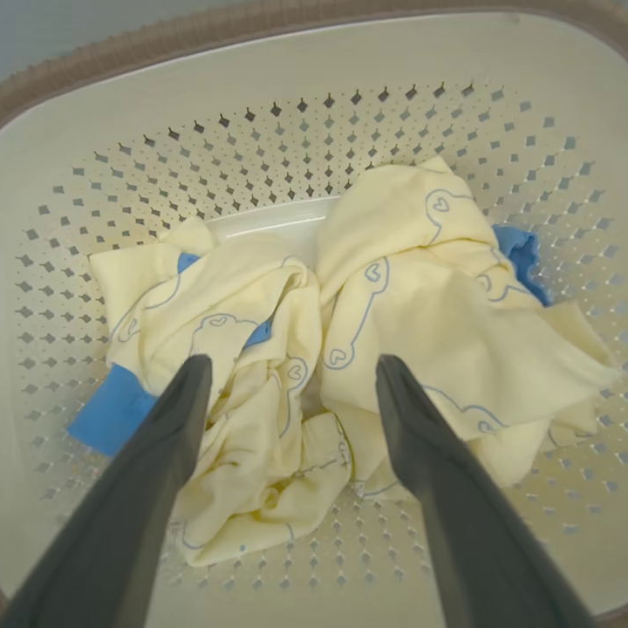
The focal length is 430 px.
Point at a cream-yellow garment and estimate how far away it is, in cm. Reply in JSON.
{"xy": [507, 358], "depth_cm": 16.3}
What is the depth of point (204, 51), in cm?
15.4
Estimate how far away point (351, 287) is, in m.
0.227
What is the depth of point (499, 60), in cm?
15.8
